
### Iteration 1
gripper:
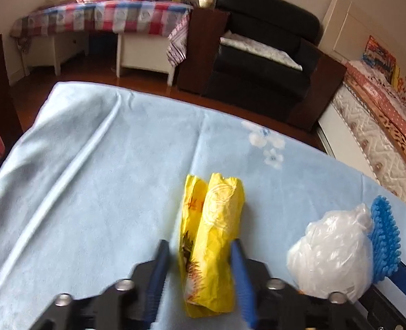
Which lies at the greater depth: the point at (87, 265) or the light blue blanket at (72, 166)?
the light blue blanket at (72, 166)

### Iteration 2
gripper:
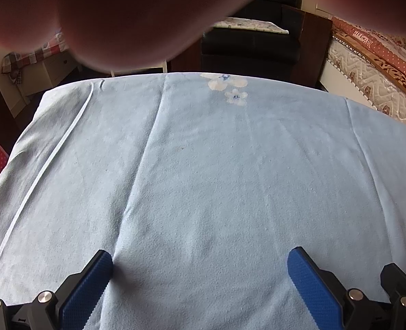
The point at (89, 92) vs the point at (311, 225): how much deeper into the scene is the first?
8.9 centimeters
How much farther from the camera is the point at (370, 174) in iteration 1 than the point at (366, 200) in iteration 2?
59.0 centimeters
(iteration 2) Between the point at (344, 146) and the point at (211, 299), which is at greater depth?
the point at (344, 146)
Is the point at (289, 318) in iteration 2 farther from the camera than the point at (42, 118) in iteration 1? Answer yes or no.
no
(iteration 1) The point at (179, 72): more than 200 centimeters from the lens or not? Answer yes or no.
no
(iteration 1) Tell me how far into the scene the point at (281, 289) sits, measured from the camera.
6.7 centimeters
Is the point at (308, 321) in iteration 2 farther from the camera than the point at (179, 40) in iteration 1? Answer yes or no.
no
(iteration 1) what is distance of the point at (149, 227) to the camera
13.3 centimeters
